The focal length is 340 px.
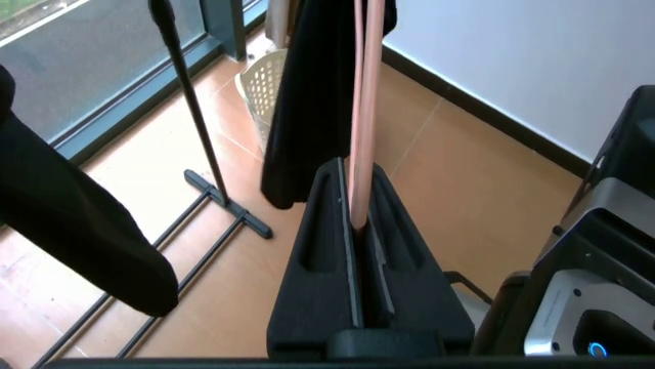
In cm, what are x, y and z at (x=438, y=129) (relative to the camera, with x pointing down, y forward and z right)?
(-25.0, 145.9, 50.0)

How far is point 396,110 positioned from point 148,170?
1.055 meters

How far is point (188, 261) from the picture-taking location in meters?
1.117

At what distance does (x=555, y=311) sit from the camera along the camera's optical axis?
314 mm

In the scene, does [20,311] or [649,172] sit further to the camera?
[20,311]

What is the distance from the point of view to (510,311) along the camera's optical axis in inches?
15.46

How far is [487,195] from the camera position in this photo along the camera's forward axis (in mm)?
1336

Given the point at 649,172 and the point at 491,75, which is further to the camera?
the point at 491,75

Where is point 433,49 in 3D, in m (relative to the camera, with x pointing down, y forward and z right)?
(-0.589, 1.420, 0.467)

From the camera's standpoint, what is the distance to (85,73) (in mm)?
1186

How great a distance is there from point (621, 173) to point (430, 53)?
1.204 metres

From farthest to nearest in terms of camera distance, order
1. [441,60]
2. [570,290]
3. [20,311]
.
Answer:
[441,60] > [20,311] > [570,290]

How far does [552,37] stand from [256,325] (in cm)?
137.6

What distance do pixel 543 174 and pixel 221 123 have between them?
1385mm

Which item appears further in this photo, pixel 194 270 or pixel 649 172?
pixel 194 270

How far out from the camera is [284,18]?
1.404m

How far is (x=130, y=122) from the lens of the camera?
1327 mm

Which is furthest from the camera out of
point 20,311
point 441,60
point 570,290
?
point 441,60

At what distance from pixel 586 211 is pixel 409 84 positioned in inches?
51.31

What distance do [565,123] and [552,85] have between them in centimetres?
17.5

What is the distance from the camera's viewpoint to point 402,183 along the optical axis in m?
1.325

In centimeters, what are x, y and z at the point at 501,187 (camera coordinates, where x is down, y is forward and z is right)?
(0.2, 135.9, 72.9)

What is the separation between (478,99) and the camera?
144.1 centimetres
